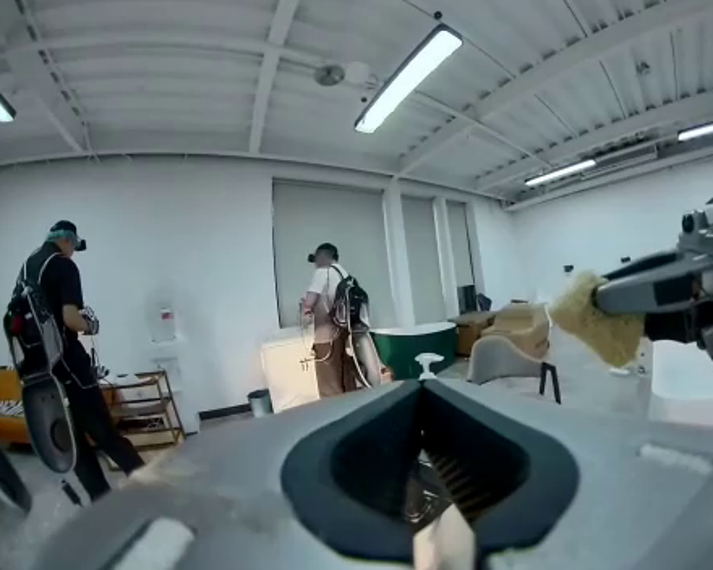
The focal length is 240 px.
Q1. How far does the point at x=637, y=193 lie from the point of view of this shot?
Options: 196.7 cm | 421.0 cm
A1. 196.7 cm

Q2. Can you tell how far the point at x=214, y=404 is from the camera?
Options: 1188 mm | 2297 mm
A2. 2297 mm

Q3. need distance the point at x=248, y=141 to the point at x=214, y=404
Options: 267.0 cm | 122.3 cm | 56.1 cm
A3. 267.0 cm

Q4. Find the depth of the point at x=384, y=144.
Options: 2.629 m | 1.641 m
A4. 2.629 m

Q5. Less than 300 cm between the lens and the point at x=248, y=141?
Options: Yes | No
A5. Yes

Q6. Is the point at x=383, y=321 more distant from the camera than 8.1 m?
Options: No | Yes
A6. No

